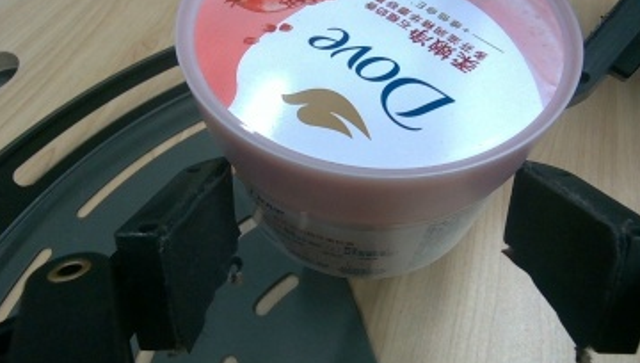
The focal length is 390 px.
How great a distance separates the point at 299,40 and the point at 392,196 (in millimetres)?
38

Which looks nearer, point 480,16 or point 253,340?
point 480,16

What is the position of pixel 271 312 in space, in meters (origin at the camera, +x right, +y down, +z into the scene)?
(-0.023, 0.062, 0.188)

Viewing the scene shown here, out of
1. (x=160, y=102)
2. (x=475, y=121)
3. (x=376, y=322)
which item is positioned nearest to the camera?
(x=475, y=121)

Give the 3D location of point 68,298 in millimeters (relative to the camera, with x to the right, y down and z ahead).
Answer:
(-38, 18, 60)

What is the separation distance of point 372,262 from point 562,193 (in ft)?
0.152

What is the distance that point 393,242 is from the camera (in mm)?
88

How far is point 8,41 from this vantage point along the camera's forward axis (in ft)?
1.043

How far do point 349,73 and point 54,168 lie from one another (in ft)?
0.737

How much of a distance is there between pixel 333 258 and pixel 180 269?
0.040 m

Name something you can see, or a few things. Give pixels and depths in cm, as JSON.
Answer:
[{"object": "black slotted plate", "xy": [73, 169], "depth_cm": 23.9}, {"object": "pink Dove tub", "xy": [377, 70], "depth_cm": 7.6}]

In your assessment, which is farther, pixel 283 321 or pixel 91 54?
pixel 91 54

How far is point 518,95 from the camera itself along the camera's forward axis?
7.3 centimetres

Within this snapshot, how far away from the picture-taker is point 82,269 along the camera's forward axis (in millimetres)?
66

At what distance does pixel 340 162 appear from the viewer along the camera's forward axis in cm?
6.7

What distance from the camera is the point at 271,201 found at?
8.7 centimetres

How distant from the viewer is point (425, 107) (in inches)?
2.80

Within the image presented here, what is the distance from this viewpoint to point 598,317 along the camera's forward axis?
6.3 cm
